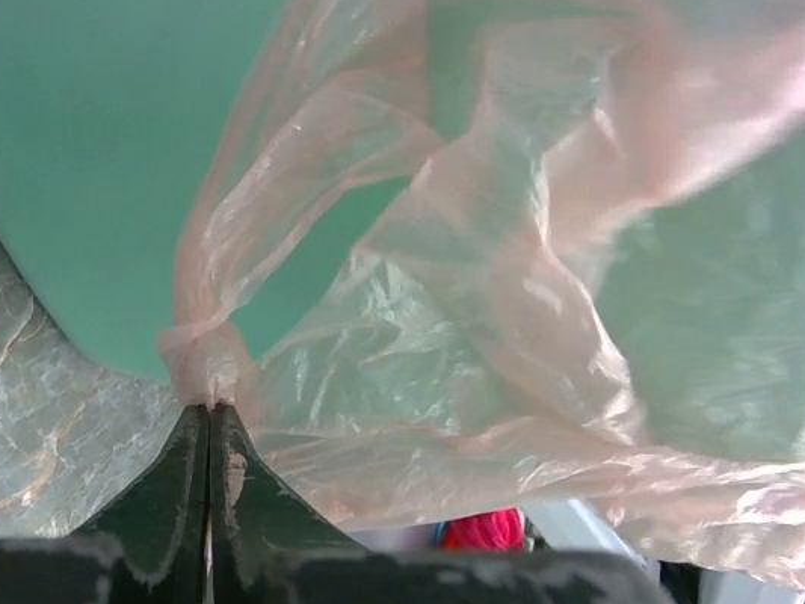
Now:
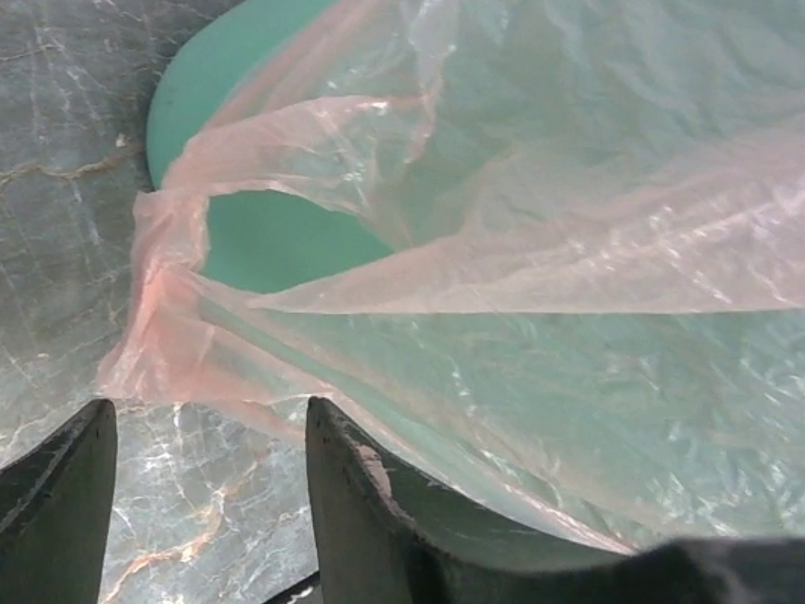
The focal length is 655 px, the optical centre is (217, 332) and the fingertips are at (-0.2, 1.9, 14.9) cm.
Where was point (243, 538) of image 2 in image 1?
[81, 473]
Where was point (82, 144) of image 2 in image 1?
out of view
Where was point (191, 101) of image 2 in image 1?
out of view
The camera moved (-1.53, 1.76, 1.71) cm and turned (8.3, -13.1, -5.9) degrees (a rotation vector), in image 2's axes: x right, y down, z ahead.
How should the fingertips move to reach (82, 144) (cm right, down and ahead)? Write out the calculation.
In image 1: out of view, so can't triangulate
Estimated depth ≈ 22.6 cm
Right of the camera = (x − centre x) × depth / focal length = (82 − 217) × 22.6 / 655 = -4.7 cm
Down from the camera = (y − centre y) × depth / focal length = (144 − 332) × 22.6 / 655 = -6.5 cm
Offset = (right, down, depth) − fingertips = (-4.7, -6.5, 22.6) − (-0.2, 1.9, 14.9) = (-4.5, -8.4, 7.7) cm
Between the fingers? no
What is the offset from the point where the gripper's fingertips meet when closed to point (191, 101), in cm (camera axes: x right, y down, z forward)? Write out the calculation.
In image 1: out of view, so can't triangulate
Estimated depth ≈ 21.9 cm
Right of the camera = (x − centre x) × depth / focal length = (191 − 217) × 21.9 / 655 = -0.9 cm
Down from the camera = (y − centre y) × depth / focal length = (101 − 332) × 21.9 / 655 = -7.7 cm
Offset = (right, down, depth) − fingertips = (-0.9, -7.7, 21.9) − (-0.2, 1.9, 14.9) = (-0.7, -9.6, 7.0) cm
Between the fingers? no
